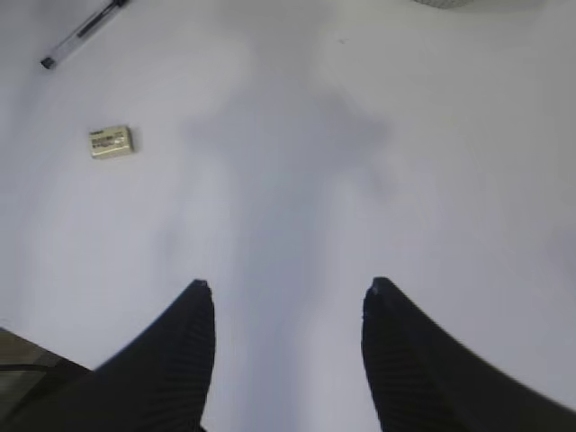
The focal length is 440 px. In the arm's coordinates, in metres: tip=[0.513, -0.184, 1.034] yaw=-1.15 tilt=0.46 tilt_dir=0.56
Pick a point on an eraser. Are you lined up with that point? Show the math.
Eraser: at (112, 140)
Going straight down, the gripper lands at: (299, 238)
Error right in the picture: about -0.155 m
Error up in the picture: about 0.082 m
Picture right, in the arm's axes = (cos(yaw), sin(yaw)) = (cos(-1.15), sin(-1.15)) = (0.408, -0.913)
Picture up, in the arm's axes = (-sin(yaw), cos(yaw)) = (0.913, 0.408)
Move = error right * picture right + error up * picture up = -0.155 * (0.408, -0.913) + 0.082 * (0.913, 0.408) = (0.012, 0.175) m
Goal = tip + move = (0.513, -0.184) + (0.012, 0.175) = (0.525, -0.009) m
Distance to move = sqrt(0.012^2 + 0.175^2) = 0.175 m
Lined up (within 0.02 m)? 0.175 >= 0.02, so no
